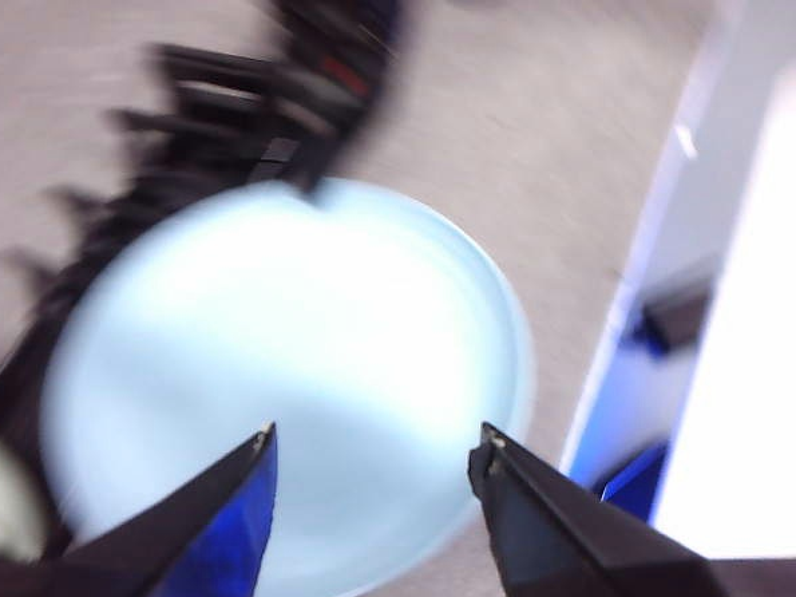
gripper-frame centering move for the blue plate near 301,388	3.9 cm to the left; 6.5 cm down.
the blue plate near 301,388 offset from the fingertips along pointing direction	16.5 cm.
